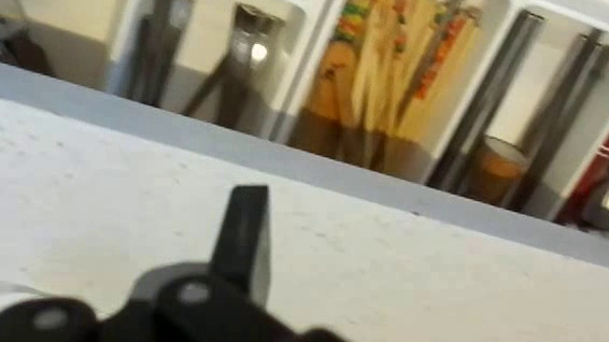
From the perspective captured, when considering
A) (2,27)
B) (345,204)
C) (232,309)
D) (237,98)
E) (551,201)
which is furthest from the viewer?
(551,201)

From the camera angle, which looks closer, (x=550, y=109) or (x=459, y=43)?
(x=459, y=43)

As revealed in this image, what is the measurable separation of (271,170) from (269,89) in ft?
0.407

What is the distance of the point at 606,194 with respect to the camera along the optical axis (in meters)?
0.655

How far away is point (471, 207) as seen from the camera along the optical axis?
528mm

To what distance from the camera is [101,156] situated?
18.14 inches

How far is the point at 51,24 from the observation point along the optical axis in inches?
22.51

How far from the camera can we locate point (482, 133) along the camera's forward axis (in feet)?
2.101

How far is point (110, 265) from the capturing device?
0.511 m

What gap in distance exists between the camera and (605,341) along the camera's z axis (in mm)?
566

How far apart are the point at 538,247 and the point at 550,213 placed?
152 mm

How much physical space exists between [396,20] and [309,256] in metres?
0.188

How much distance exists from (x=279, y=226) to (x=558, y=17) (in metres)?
0.274

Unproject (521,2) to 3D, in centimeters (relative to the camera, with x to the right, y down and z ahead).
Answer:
(15.1, -11.7, 53.9)

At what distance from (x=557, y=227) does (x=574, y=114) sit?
0.125m

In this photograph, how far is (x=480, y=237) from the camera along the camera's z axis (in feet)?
1.657

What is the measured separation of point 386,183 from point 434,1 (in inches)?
6.05

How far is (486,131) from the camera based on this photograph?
64.4cm

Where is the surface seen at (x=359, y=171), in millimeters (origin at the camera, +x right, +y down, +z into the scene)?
(36, 0, 509)

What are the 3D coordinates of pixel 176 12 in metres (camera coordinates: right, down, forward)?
(-0.092, -0.115, 0.570)

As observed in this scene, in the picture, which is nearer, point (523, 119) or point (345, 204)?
point (345, 204)

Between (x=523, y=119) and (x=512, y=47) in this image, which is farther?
(x=523, y=119)

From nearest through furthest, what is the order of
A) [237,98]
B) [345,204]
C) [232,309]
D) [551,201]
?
[232,309], [345,204], [237,98], [551,201]
